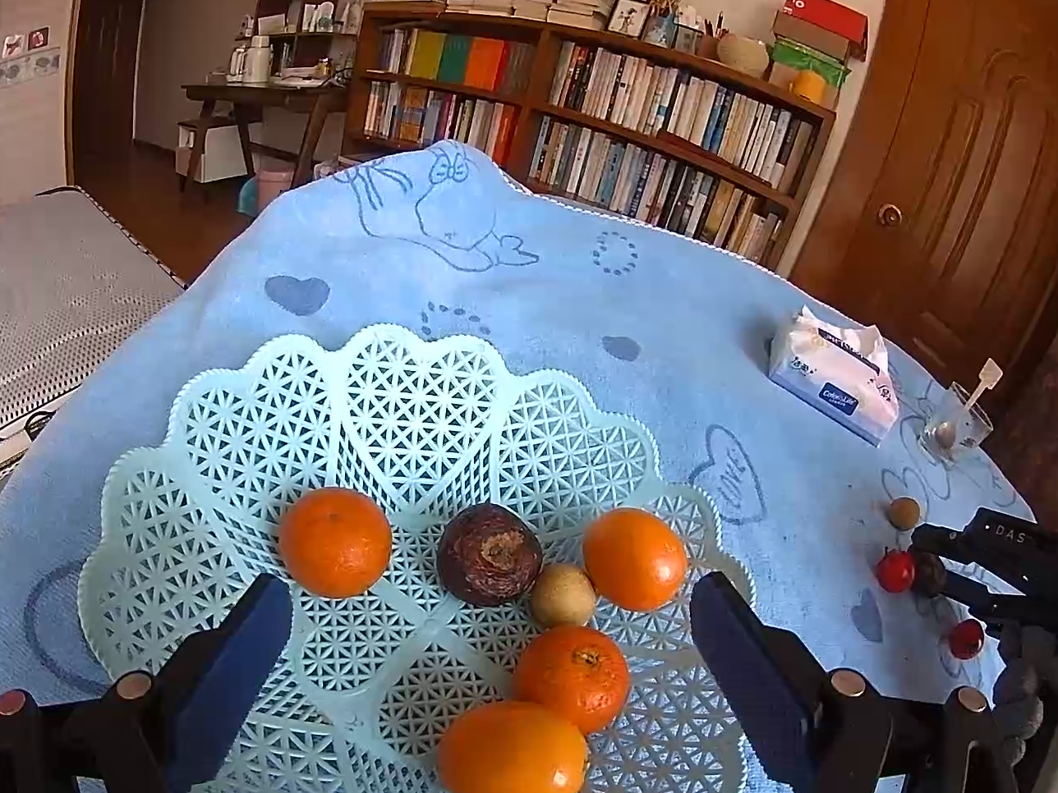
1. Express, in the camera's frame, the shift needed to bring the dark fruit at (x=489, y=554) to the location of the blue cloth at (x=430, y=243): left/right, up/down, forward/back. I need it in inches. Count right and up and forward as positive. Format: JSON
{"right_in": -1.6, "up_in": 7.2, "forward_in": 6.4}
2. Estimate the width of the dark fruit at (x=489, y=554): is it below 3 inches? Format: JSON
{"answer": true}
